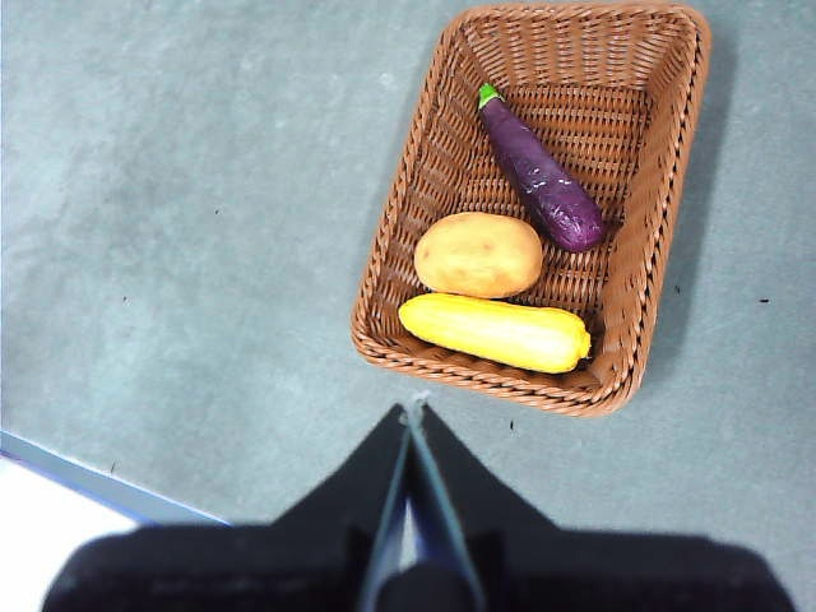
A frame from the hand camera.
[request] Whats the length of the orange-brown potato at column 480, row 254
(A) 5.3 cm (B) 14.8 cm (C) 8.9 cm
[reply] C
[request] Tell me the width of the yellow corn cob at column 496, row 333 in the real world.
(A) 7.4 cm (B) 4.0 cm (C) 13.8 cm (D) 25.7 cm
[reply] B
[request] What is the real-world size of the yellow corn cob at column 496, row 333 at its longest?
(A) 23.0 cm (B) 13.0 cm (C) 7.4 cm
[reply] B
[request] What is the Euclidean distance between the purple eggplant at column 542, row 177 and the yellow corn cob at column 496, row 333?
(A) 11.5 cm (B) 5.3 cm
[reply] A
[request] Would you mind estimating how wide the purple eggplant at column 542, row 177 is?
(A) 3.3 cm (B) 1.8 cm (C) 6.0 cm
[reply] A
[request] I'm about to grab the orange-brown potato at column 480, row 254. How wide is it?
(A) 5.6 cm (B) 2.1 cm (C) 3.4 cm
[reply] A
